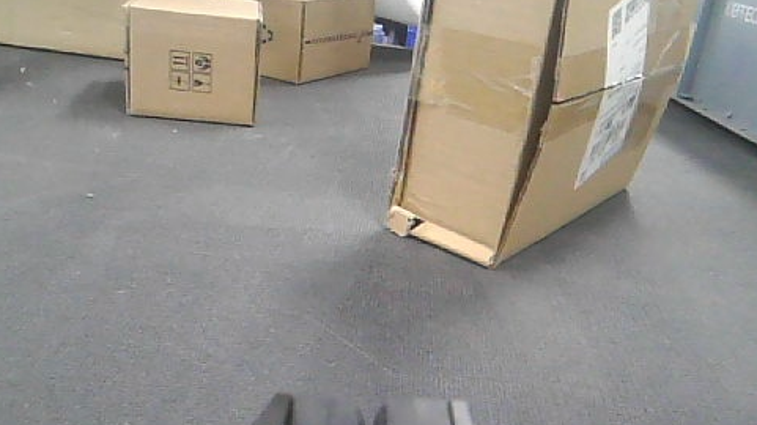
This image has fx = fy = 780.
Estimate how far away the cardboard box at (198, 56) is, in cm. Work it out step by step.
True span ≈ 11.8 cm
Edge pixels: (128, 50), (257, 61)
Span in pixels = √((257 - 128)² + (61 - 50)²) = 129 px
Depth = focal length · true span / span in pixels = 780 · 11.8 / 129 = 71.3 cm
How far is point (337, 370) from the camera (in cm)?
40.1
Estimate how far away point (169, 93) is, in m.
0.743
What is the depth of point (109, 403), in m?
0.351
